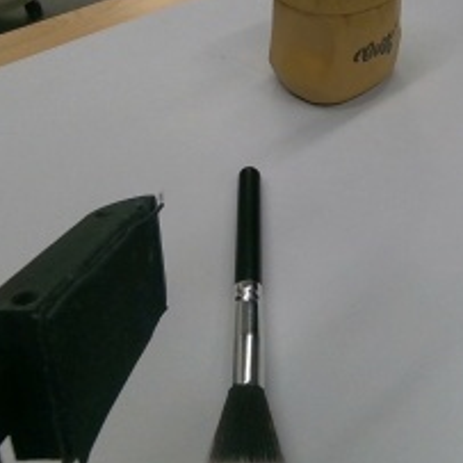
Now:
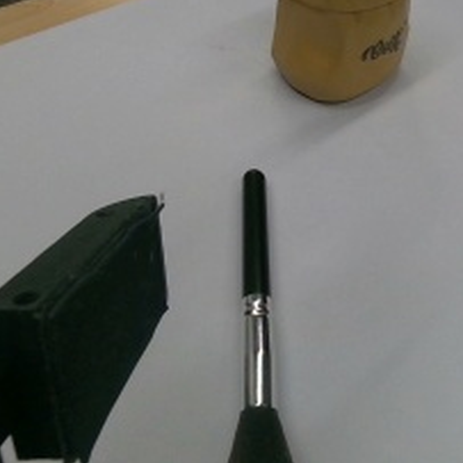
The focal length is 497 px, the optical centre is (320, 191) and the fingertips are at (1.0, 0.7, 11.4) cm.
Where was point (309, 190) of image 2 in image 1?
[303, 187]
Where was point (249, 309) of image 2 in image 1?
[240, 294]
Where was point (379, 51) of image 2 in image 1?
[370, 53]
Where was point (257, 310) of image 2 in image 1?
[247, 295]
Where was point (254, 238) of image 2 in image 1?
[246, 231]
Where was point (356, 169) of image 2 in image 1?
[350, 167]
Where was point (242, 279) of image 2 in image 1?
[235, 271]
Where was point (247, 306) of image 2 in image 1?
[238, 292]
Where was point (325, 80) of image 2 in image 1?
[319, 83]
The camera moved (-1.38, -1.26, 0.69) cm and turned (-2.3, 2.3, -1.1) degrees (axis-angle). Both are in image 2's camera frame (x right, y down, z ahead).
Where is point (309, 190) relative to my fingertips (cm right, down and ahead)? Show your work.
In image 1: (303, 187)
Lens distortion: small
Corrected for the turn = (303, 187) rotated by (2.3, -2.3, 1.1) degrees = (283, 166)
Shift in x = 283 - 309 = -26 px
Pixels from centre = 283 - 320 = -37 px
Depth = (focal length × move right - pixels from centre × move ahead) / shift = (497 × (-1.38) - (-37) × 0.69) / (-26) = (-685.86 - (-25.53)) / (-26) = -660.33 / (-26) = 25.4 cm
Right of the camera = (x - centre x) × depth / focal length = (309 - 320) × 25.4 / 497 = -0.6 cm
Down from the camera = (y - centre y) × depth / focal length = (190 - 191) × 25.4 / 497 = -0.1 cm
Offset = (right, down, depth) - fingertips = (-0.6, -0.1, 25.4) - (1.0, 0.7, 11.4) = (-1.6, -0.8, 14.0) cm
Between the fingers? no
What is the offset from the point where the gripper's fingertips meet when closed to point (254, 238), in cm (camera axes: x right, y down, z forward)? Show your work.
In image 1: (246, 231)
Lens distortion: small
Corrected for the turn = (246, 231) rotated by (2.3, -2.3, 1.1) degrees = (225, 210)
Shift in x = 225 - 254 = -29 px
Pixels from centre = 225 - 320 = -95 px
Depth = (focal length × move right - pixels from centre × move ahead) / shift = (497 × (-1.38) - (-95) × 0.69) / (-29) = (-685.86 - (-65.55)) / (-29) = -620.31 / (-29) = 21.4 cm
Right of the camera = (x - centre x) × depth / focal length = (254 - 320) × 21.4 / 497 = -2.8 cm
Down from the camera = (y - centre y) × depth / focal length = (238 - 191) × 21.4 / 497 = 2.0 cm
Offset = (right, down, depth) - fingertips = (-2.8, 2.0, 21.4) - (1.0, 0.7, 11.4) = (-3.8, 1.3, 10.0) cm
Between the fingers? no
